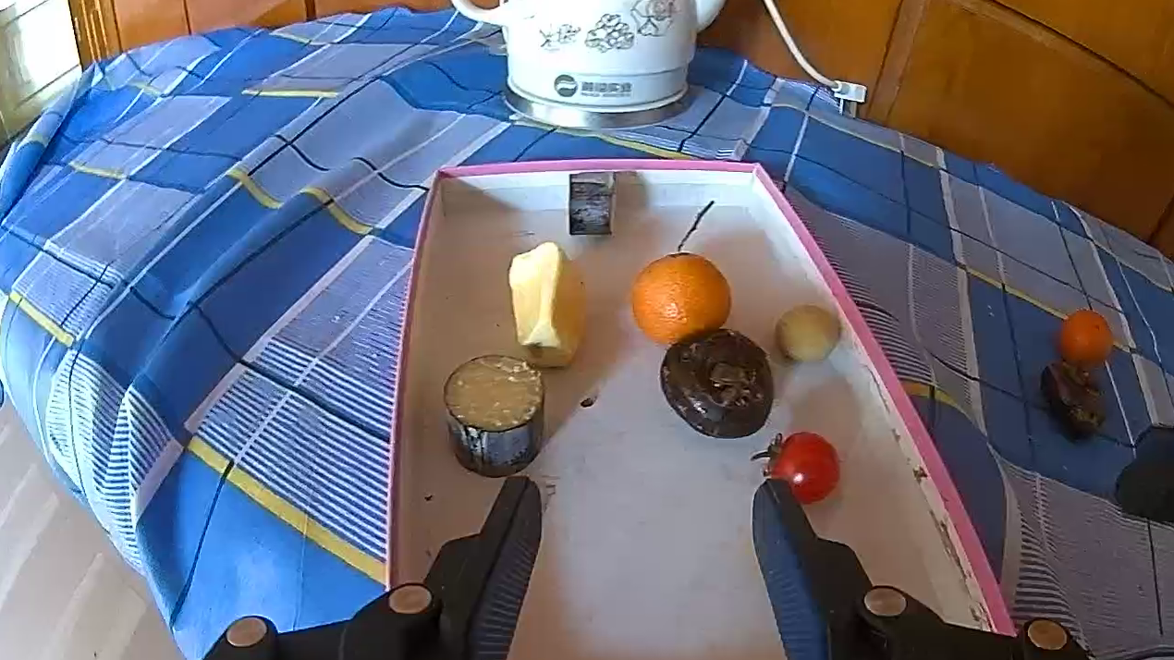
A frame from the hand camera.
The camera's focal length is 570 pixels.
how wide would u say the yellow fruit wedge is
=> 3.0 centimeters
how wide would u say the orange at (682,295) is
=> 4.1 centimeters
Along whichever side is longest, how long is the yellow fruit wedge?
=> 5.1 centimeters
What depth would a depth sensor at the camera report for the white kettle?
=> 33.8 centimeters
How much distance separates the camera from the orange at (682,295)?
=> 22.7 centimeters
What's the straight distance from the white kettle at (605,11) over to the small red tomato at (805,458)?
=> 31.3 centimeters
